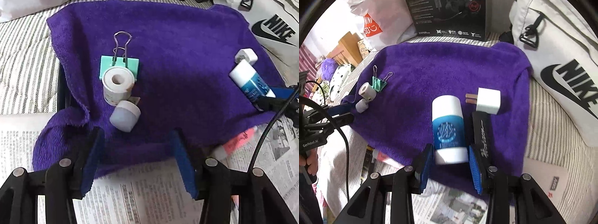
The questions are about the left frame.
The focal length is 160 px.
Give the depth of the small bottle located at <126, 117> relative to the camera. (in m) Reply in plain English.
0.143 m or so.
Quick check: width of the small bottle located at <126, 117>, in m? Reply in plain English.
That'd be about 0.024 m.
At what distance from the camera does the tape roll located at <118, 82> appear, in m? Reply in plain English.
It's about 0.154 m away.
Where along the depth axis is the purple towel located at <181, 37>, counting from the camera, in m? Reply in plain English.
About 0.246 m.
